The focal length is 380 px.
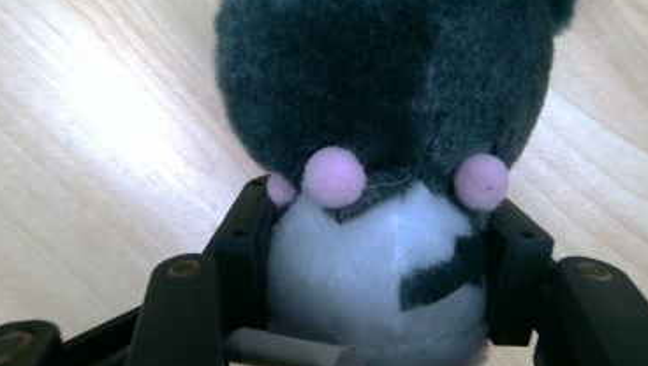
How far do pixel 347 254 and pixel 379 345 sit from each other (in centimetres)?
1.9

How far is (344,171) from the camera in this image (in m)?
0.071

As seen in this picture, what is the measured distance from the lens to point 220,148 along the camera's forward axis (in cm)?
14.8

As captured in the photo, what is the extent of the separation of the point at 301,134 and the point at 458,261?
0.041m

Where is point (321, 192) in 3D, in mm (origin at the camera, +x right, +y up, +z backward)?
(0, -2, -72)

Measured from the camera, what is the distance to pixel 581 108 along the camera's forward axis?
0.146 metres

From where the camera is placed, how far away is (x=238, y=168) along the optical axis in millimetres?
149

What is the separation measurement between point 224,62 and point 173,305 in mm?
45

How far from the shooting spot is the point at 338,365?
0.070 meters

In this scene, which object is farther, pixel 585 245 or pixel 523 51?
pixel 585 245

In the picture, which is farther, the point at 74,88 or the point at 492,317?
the point at 74,88

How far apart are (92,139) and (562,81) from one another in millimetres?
182

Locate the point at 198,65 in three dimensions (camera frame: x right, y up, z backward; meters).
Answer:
(-0.047, 0.044, -0.146)

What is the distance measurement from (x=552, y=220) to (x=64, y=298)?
0.197 meters

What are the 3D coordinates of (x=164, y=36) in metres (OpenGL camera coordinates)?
(-0.059, 0.055, -0.145)

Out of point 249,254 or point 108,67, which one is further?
point 108,67

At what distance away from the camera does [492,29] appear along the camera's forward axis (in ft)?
0.217

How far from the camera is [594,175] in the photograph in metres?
0.148

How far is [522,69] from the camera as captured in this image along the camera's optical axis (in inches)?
2.77

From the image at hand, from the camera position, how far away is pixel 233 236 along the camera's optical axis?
0.076 m
